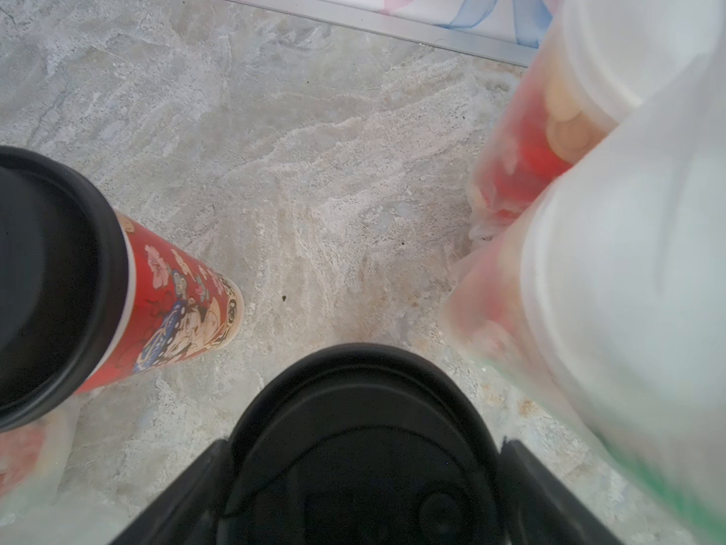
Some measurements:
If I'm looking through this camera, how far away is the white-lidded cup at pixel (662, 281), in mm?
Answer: Roughly 72 mm from the viewpoint.
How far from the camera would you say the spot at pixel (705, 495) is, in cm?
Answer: About 7.4 cm from the camera.
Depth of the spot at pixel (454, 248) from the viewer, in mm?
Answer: Maybe 285 mm.
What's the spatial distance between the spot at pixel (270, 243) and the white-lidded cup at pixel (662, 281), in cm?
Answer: approx 26.2 cm
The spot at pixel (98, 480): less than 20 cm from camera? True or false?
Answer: False.
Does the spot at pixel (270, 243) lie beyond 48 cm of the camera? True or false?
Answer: False.
